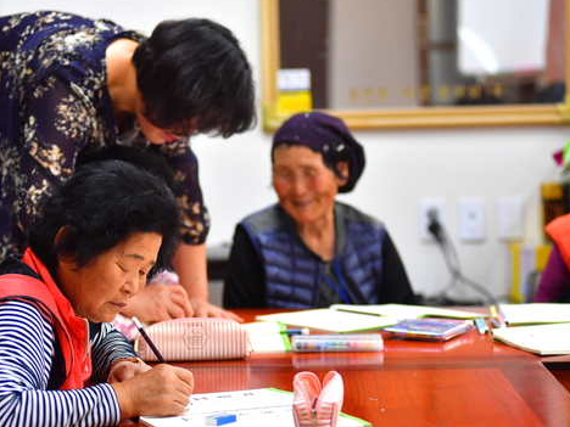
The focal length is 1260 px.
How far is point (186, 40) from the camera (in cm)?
254.9
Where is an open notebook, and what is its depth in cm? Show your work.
Location: (245, 410)
Edges: (140, 417), (372, 425)
Size in the image = √((372 − 140)² + (425 − 417)²) = 232 px
Actual size ≈ 36.6 cm
Depth = focal length × actual size / size in the image = 1260 × 36.6 / 232 = 198.8 cm
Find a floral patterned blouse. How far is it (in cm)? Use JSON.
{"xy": [23, 113], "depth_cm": 256.6}
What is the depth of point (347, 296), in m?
3.261
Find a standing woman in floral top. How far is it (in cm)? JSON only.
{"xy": [43, 124], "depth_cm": 251.1}
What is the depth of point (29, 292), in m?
2.041
